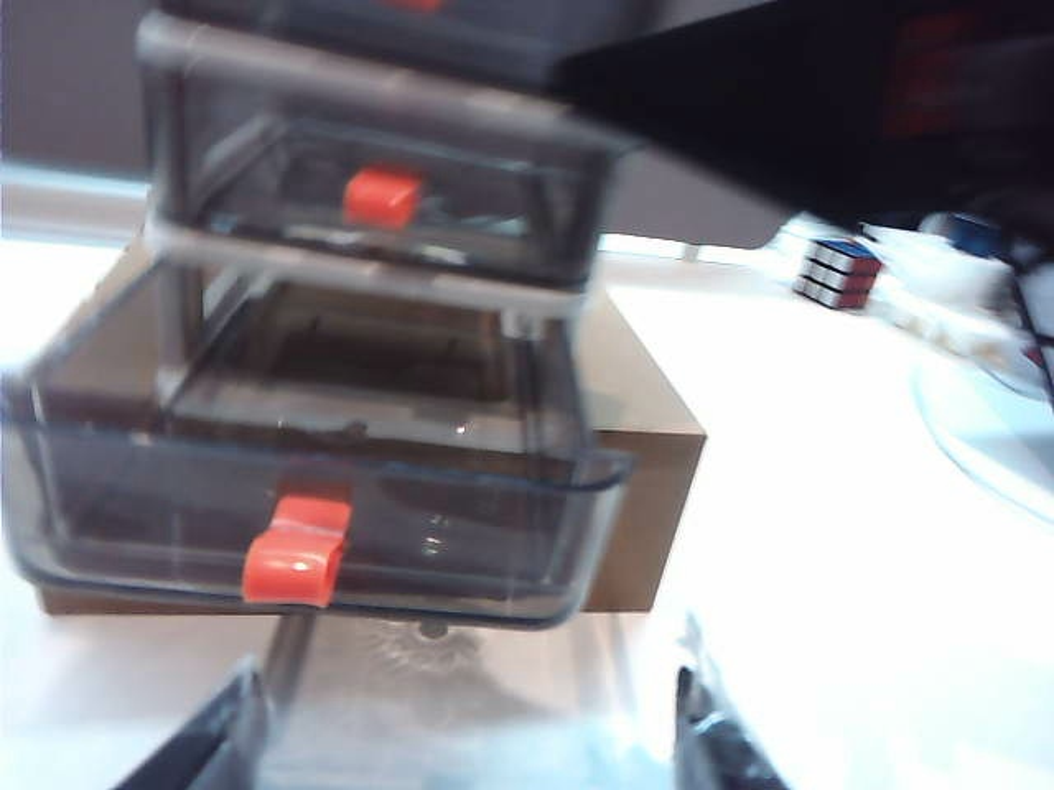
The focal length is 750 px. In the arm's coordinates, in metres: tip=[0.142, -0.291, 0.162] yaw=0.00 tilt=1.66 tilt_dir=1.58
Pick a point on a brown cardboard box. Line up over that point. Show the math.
Brown cardboard box: pixel (643, 418)
Going straight down, the gripper lands: below the image
Gap right in the image ~ 0.057 m
Gap up in the image ~ 0.191 m
Image right, in the arm's axes = (cos(yaw), sin(yaw)) = (cos(0.00), sin(0.00)) = (1.000, 0.000)
Image up, in the arm's axes = (-sin(yaw), cos(yaw)) = (0.000, 1.000)
Move = gap right * image right + gap up * image up = 0.057 * (1.000, 0.000) + 0.191 * (0.000, 1.000) = (0.057, 0.191) m
Target = tip + move = (0.142, -0.291) + (0.057, 0.191) = (0.199, -0.100) m
Length of the move = sqrt(0.057**2 + 0.191**2) = 0.199 m
Lined up before moving (within 0.02 m)? 0.199 >= 0.02, so no
